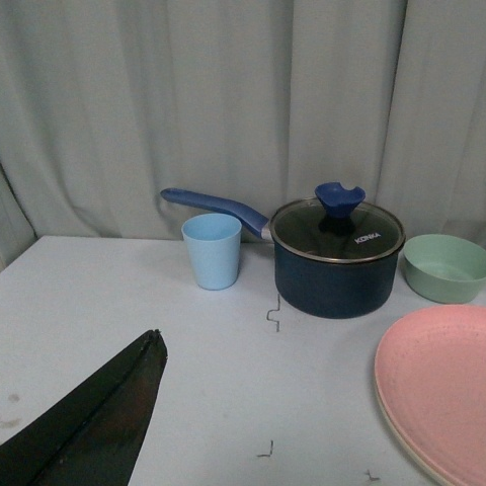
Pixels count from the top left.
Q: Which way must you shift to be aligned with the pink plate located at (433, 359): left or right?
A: right
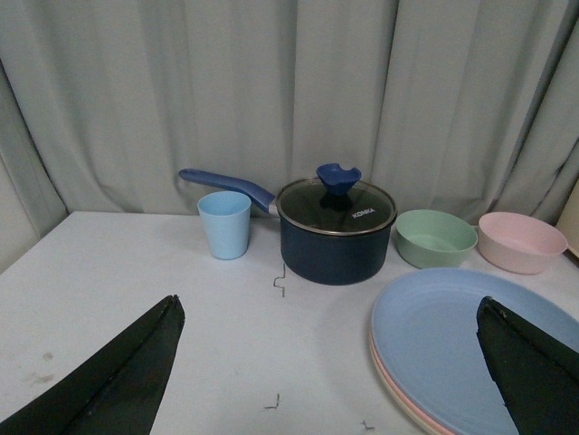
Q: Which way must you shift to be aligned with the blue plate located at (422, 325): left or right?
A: right
